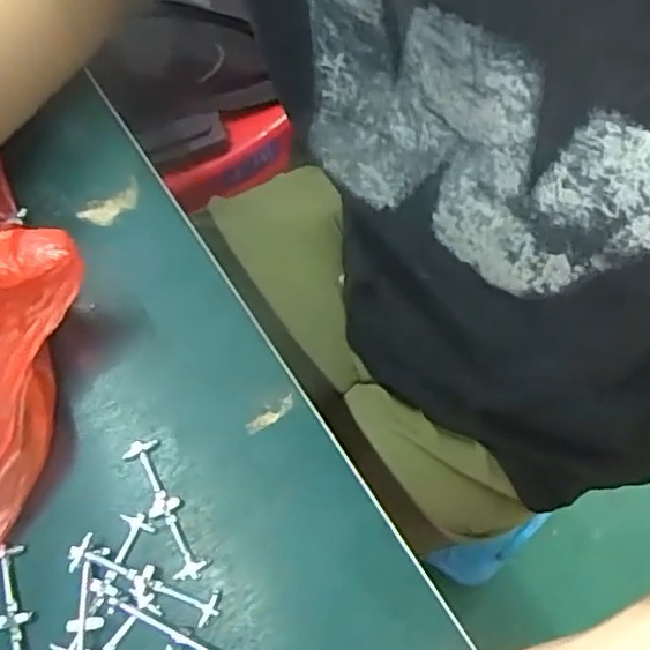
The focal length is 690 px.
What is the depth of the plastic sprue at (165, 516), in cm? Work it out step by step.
Edges: (137, 440), (195, 580)
Actual span ≈ 7.2 cm
Apparent span = √((195 − 137)² + (580 − 440)²) = 152 px
Depth = focal length × actual span ÷ apparent span = 690 × 7.2 ÷ 152 = 32.7 cm
